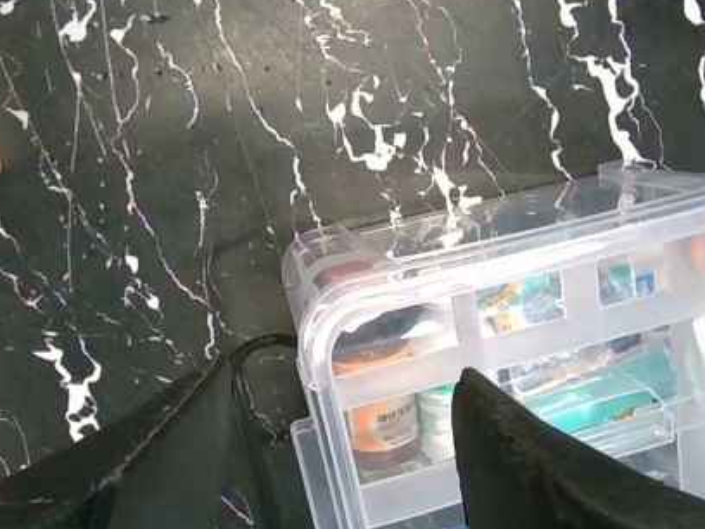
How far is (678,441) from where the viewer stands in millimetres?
261

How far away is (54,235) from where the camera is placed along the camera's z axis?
32.4 centimetres

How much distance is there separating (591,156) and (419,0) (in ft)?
0.40

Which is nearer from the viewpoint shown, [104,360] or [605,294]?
[605,294]

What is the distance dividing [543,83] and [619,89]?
43 millimetres

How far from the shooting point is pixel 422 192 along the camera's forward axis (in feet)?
1.16

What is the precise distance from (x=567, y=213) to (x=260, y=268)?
0.513 feet

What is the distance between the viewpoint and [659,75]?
36.2 cm

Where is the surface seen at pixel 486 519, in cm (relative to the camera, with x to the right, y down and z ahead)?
(2.1, 4.1, 10.6)

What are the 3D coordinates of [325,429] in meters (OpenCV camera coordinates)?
(-0.009, 0.058, 0.236)

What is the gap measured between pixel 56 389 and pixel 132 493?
0.29 meters

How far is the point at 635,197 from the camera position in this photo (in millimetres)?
320

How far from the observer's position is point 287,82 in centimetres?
32.8

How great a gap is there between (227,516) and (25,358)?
0.452 ft

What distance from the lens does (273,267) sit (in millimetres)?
346

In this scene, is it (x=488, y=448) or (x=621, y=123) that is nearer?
(x=488, y=448)

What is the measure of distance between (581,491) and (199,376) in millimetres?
78

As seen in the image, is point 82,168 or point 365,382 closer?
point 365,382

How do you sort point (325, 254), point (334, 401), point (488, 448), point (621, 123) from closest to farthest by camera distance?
point (488, 448) < point (334, 401) < point (325, 254) < point (621, 123)

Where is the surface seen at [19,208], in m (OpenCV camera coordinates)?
(-0.157, -0.026, 0.318)

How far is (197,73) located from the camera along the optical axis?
32.0cm

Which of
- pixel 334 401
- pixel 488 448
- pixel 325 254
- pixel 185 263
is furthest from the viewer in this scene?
pixel 185 263

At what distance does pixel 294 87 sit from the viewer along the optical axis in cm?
32.9
